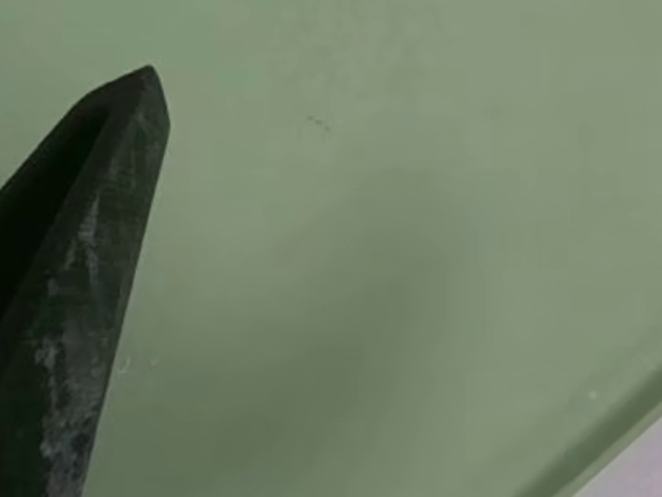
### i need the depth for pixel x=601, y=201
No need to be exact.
28 centimetres.

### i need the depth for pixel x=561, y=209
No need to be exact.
28 centimetres.

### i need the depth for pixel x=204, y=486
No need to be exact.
30 centimetres.

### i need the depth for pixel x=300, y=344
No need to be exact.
29 centimetres.

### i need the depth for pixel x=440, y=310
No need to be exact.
29 centimetres.

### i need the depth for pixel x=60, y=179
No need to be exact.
10 centimetres.

